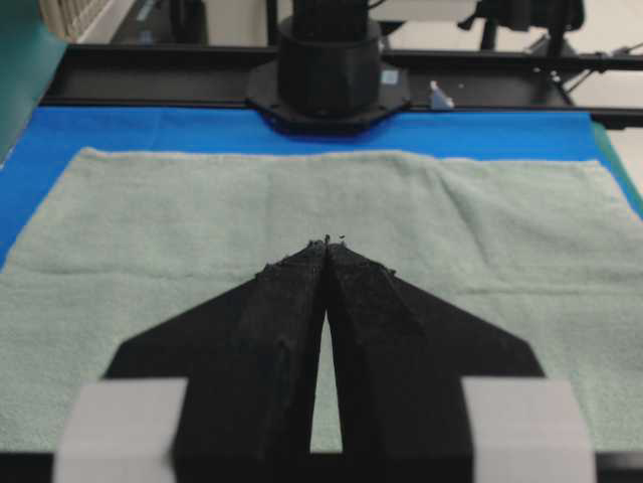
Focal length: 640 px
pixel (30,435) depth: 9 cm
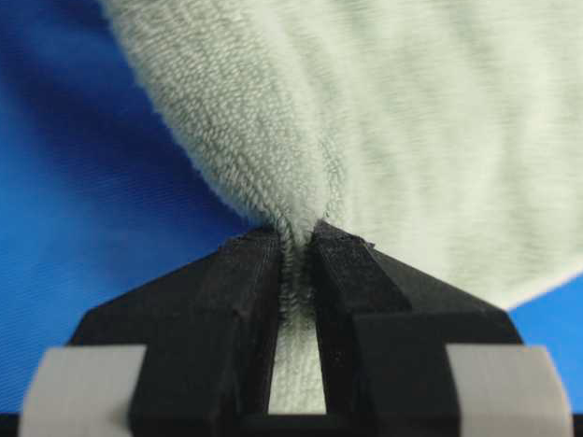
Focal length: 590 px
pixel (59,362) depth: 9 cm
